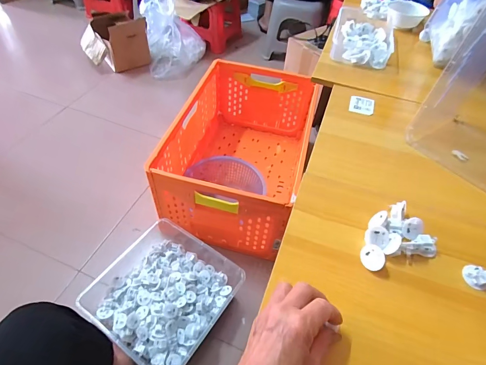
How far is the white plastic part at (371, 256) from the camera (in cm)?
41.8
